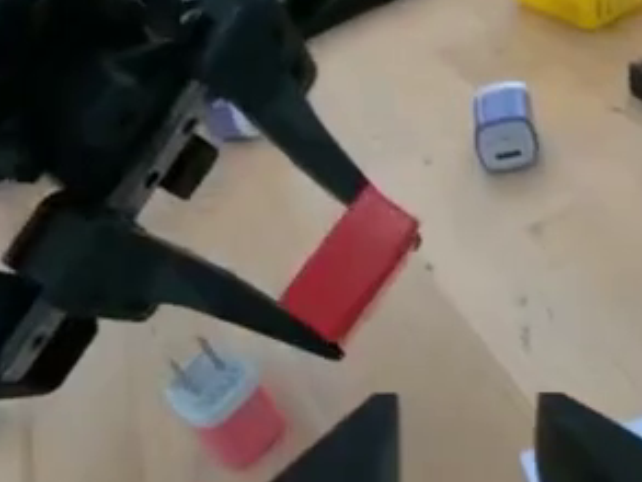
The depth of the red plug adapter at x=226, y=410 is 25.0 cm.
Depth comparison of the point at x=450, y=143 and the small bluish adapter at x=502, y=128: the farther is the point at x=450, y=143.
The estimated depth of the point at x=71, y=213 from the camera is 20.4 cm.
The distance of the small bluish adapter at x=502, y=128 from the red plug adapter at x=226, y=410 is about 18.7 cm.
The point at x=371, y=474 is at a depth of 7.5 cm.
